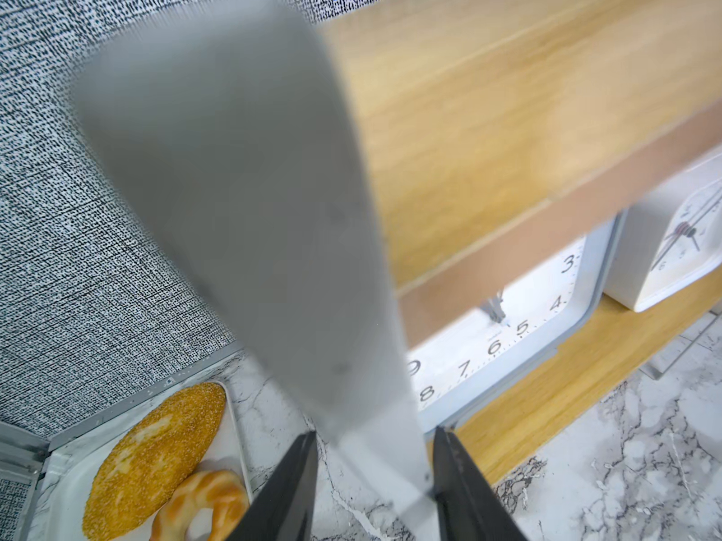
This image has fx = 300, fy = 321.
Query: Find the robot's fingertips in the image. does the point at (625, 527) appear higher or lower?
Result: lower
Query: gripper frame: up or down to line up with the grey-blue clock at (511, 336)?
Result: down
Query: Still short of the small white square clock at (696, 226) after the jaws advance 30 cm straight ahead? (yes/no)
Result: no
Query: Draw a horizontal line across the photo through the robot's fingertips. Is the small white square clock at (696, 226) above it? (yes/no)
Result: yes
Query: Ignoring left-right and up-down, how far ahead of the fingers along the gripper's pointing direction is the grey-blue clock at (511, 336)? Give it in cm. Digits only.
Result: 8.1
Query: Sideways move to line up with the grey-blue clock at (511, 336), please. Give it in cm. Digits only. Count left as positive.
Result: -8.3
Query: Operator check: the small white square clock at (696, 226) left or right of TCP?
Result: right
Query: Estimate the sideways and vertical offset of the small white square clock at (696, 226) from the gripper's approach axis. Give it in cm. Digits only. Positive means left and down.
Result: (-19.5, -3.2)
